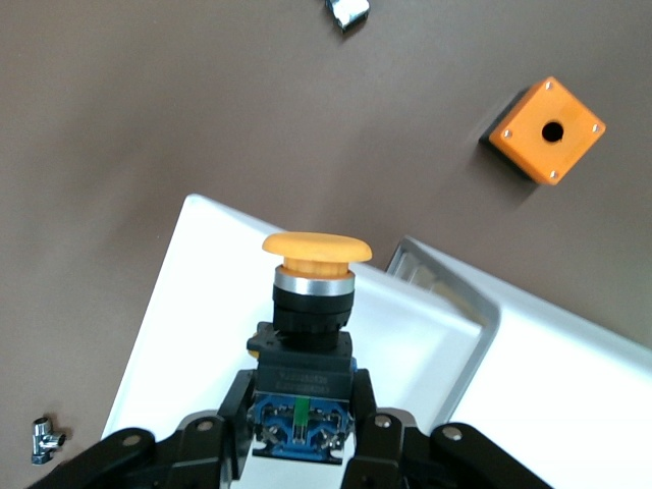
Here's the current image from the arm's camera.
point column 436, row 166 depth beyond the white drawer at column 174, row 306 (cm): 20.0
front-most of point column 471, row 100, the yellow button at column 317, row 248: yellow button at column 317, row 248
point column 380, row 348 depth (cm): 23.0
measured distance point column 380, row 348 to point column 436, row 166 (cm): 29.0
depth reading for point column 470, row 206 (cm): 46.5
closest to lens, point column 127, row 213 or point column 555, row 86: point column 555, row 86
sensor-to-point column 146, row 321 distance (cm): 26.1
